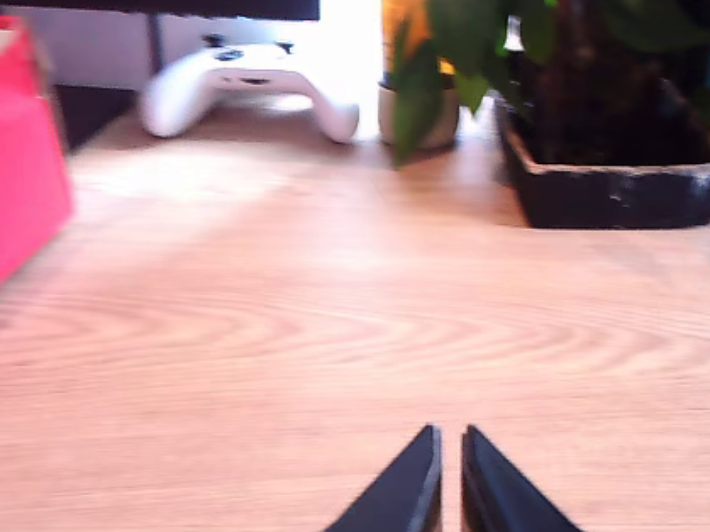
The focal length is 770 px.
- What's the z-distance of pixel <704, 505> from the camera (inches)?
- 10.8 in
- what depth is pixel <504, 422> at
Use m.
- 0.316 m
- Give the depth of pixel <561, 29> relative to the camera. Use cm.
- 45.8 cm
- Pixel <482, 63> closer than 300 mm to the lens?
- No
